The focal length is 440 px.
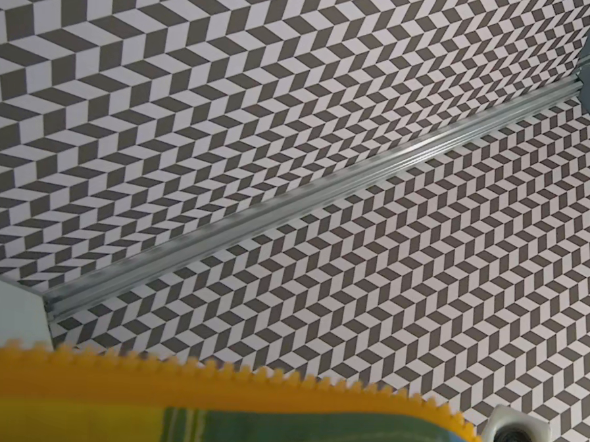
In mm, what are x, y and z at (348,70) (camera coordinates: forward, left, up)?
(616, -74, 188)

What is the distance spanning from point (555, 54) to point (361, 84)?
1.246 ft

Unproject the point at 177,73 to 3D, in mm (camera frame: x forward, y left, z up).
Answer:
(562, 112, 146)

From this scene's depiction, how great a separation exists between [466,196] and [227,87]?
39.7 cm

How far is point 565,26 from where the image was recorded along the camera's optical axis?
65.4 centimetres

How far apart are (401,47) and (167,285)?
1.584ft

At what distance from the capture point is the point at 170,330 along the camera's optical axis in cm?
75.4

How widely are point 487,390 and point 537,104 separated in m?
0.506

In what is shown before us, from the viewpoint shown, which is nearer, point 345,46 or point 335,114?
point 345,46

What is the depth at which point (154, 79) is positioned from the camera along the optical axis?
55.8 cm

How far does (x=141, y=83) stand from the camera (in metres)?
0.559

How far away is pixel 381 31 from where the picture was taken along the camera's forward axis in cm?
57.9

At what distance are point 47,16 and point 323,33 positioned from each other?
0.245 metres

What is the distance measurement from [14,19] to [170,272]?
38.7 cm

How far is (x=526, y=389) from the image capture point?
582mm

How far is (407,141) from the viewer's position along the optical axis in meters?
0.774

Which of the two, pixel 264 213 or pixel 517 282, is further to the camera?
pixel 264 213

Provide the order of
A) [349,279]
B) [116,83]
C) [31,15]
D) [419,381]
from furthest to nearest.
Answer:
[349,279], [419,381], [116,83], [31,15]

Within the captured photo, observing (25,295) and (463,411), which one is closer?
(463,411)

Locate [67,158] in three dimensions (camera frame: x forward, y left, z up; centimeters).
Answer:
(61.5, 22.6, 6.1)

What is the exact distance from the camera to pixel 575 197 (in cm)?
67.0

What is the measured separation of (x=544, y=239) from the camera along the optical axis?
659mm

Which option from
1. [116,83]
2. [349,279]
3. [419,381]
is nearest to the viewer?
[116,83]
